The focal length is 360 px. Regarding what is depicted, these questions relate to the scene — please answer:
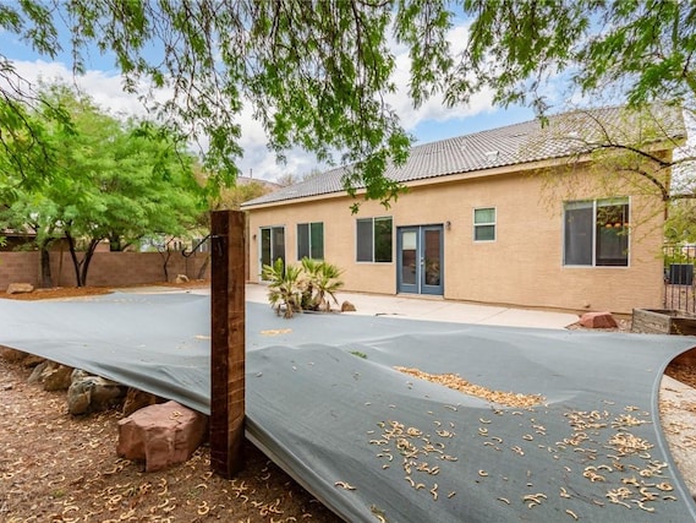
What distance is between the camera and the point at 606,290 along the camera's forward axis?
6.74m

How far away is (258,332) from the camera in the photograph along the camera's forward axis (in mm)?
4571

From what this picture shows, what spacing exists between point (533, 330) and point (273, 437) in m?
3.78

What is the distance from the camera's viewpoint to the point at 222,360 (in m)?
1.70

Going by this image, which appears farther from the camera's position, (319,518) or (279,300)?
(279,300)

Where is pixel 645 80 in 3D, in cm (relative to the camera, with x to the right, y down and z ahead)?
(191, -116, 241)

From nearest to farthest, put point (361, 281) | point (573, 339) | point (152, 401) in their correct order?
point (152, 401) < point (573, 339) < point (361, 281)

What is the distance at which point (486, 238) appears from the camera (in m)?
8.02

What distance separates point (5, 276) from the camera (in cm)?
997

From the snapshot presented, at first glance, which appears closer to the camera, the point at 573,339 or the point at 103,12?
the point at 103,12

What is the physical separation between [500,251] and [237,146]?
616 cm

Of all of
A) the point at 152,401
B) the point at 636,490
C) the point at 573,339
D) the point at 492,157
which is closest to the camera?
the point at 636,490

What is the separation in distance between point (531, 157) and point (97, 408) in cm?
765

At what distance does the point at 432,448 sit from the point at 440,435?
14cm

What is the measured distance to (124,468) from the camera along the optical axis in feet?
6.10

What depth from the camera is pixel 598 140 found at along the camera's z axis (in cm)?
488

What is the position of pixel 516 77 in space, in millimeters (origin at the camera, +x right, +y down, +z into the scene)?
(1340, -1465, 2947)

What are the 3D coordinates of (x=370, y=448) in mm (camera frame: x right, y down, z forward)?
(97, 861, 1665)

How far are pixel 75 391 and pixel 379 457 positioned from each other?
2341 mm

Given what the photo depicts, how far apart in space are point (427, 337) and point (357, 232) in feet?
21.1

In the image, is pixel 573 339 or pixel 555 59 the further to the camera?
pixel 573 339

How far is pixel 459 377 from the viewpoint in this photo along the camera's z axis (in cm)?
296

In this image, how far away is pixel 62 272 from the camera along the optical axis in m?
11.1
